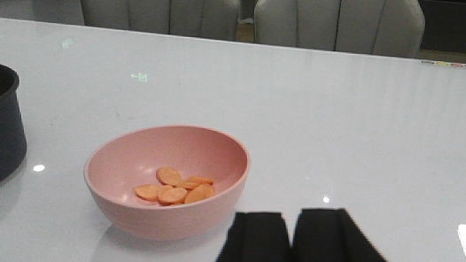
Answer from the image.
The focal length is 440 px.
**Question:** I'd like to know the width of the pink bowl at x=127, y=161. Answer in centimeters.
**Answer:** 11.8 cm

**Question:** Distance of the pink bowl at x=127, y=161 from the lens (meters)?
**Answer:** 0.399 m

